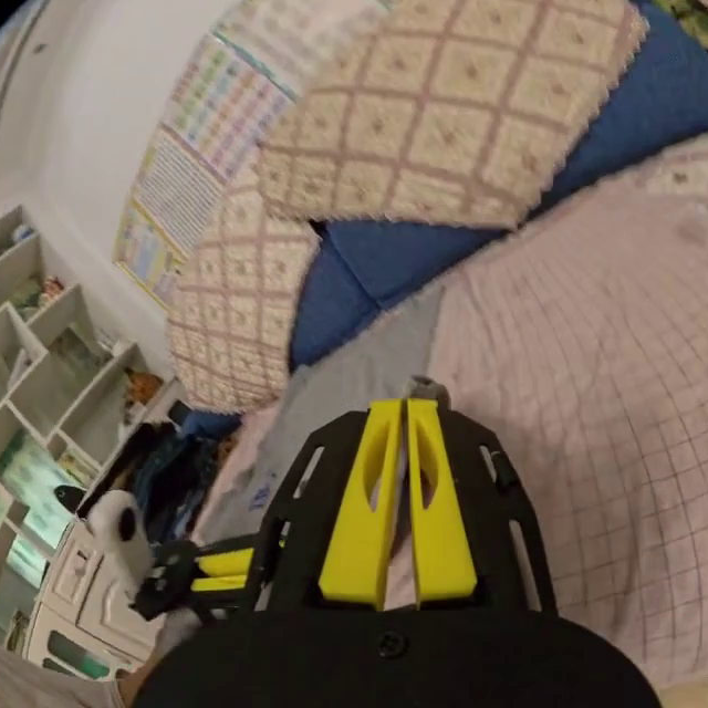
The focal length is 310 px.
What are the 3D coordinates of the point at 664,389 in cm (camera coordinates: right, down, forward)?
(25.3, 1.8, 16.9)

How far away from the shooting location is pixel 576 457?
197mm

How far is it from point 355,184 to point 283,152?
1.032 ft

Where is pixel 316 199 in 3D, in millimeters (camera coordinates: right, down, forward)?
(-117, -437, 843)

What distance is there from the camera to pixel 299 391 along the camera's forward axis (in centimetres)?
92.3

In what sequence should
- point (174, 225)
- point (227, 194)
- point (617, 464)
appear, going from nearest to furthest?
point (617, 464) < point (227, 194) < point (174, 225)

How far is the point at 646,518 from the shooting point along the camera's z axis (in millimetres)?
124

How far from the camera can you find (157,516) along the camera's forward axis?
0.93m

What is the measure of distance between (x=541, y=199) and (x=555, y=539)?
657 millimetres

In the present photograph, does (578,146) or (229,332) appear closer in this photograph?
(578,146)

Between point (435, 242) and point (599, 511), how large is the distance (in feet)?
2.15

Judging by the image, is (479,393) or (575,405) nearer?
(575,405)

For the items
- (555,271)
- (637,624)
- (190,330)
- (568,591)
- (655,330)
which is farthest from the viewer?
(190,330)

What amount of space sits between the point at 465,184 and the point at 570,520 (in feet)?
2.14

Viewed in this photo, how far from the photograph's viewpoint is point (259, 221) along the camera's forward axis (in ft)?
3.16

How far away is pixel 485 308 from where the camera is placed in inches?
18.84

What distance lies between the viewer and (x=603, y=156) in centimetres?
43.4

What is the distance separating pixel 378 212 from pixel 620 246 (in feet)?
1.75

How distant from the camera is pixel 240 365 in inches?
45.83

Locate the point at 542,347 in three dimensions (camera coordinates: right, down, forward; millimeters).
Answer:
(218, -14, 318)

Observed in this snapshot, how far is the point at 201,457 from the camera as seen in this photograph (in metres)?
1.14

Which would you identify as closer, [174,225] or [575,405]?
[575,405]

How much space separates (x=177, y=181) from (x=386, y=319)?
4.766ft
